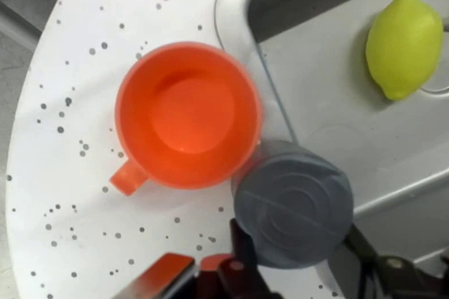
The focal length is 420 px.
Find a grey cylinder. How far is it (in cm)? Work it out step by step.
Position in the image: (297, 201)
Edges: (241, 176), (339, 244)
Apparent span = sqrt((339 - 241)**2 + (244 - 176)**2) = 119 px
True span ~ 4.2 cm
Distance from the camera = focal length * true span / apparent span = 420 * 4.2 / 119 = 14.8 cm
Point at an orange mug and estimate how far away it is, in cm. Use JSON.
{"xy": [187, 116], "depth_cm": 19.9}
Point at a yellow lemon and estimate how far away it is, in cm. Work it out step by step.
Position in the image: (403, 48)
Edges: (374, 19), (432, 75)
Apparent span = sqrt((432 - 374)**2 + (75 - 19)**2) = 81 px
True span ~ 4.5 cm
Distance from the camera = focal length * true span / apparent span = 420 * 4.5 / 81 = 23.3 cm
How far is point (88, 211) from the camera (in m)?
0.217
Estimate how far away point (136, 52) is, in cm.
19.8
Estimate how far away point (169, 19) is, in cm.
19.5
